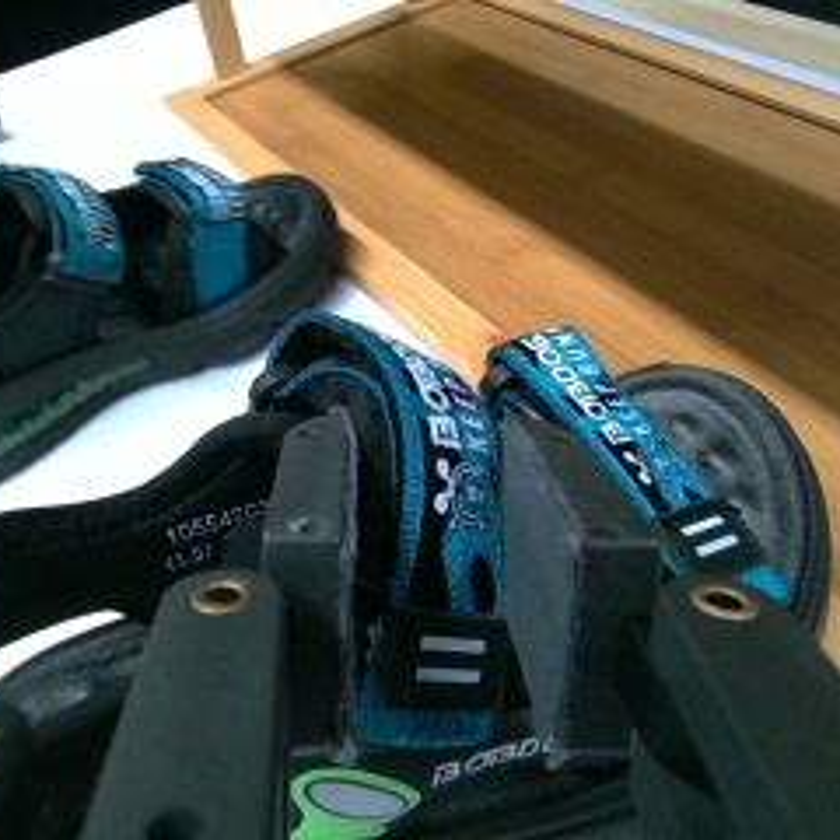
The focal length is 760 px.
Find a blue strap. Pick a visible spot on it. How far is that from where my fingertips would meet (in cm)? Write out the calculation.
Where the fingertips would meet: at (412, 464), depth ≈ 11.2 cm
Blue strap: at (197, 190), depth ≈ 25.9 cm
Ahead = object depth - fingertip depth = 25.9 - 11.2 = 14.7 cm
Right of the fingertips ≈ -6.1 cm
Down from the fingertips ≈ -8.4 cm
Distance = √(ahead² + right² + down²) = √(14.7² + (-6.1)² + (-8.4)²) = 18.0 cm
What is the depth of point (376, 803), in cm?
10.3
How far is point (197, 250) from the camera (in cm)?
26.5
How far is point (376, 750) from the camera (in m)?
0.10
